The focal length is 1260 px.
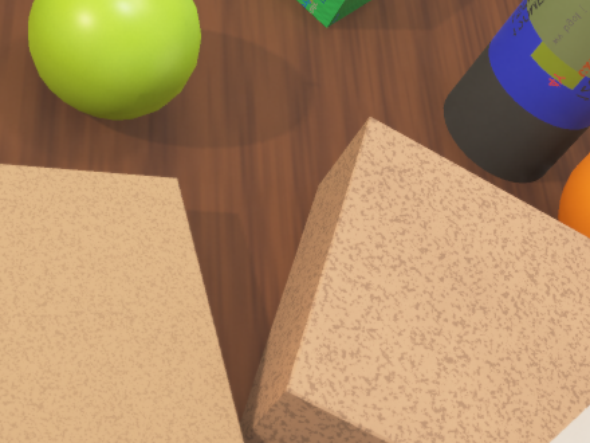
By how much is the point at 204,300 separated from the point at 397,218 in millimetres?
83

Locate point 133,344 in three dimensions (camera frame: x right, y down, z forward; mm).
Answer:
(-52, 40, 405)

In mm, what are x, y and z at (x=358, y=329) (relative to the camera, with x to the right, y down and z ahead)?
(21, 36, 423)

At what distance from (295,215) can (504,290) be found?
93mm

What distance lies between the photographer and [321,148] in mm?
541

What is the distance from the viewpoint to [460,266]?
0.47m

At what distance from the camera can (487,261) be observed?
0.47m

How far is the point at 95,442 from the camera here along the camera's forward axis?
378 millimetres

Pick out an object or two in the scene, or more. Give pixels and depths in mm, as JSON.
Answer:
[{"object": "box", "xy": [427, 342], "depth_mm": 434}]

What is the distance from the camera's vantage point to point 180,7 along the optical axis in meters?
0.47

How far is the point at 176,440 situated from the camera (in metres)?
0.39

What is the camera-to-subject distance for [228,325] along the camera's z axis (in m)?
0.46

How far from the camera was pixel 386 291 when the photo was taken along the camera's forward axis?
44.0cm
